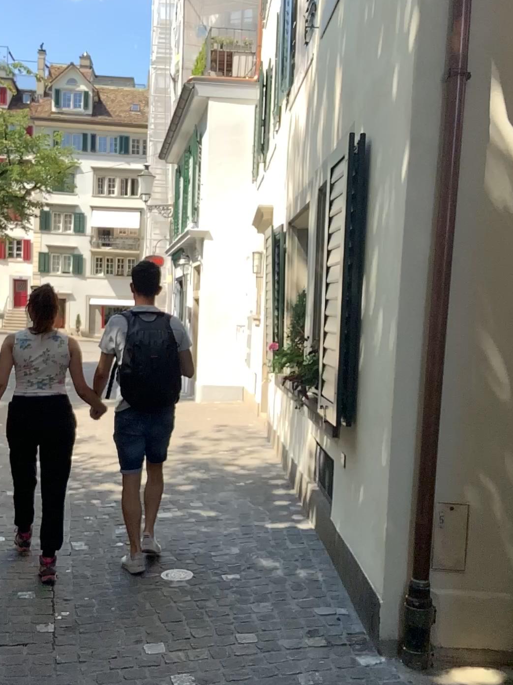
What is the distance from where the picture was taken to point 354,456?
13.5 ft

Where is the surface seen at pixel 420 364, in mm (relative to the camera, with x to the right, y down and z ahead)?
(697, 92, 3387)

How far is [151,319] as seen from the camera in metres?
4.41

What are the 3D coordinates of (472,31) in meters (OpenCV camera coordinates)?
(0.89, -1.28, 3.36)

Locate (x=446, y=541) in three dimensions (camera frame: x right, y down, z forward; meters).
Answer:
(0.83, 0.87, 3.44)

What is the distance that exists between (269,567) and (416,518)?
1468 millimetres

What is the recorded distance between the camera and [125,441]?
4.52 meters

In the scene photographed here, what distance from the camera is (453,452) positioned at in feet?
11.3

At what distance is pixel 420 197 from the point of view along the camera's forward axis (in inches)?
133

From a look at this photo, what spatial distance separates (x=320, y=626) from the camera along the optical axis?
374cm

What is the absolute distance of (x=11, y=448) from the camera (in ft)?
14.9

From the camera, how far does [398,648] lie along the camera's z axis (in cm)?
344

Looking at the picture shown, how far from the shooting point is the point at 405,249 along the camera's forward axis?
11.3ft

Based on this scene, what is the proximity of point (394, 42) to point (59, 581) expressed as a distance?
10.7ft

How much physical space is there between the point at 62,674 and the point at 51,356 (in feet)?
6.04

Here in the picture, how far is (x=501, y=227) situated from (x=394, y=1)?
4.07 feet
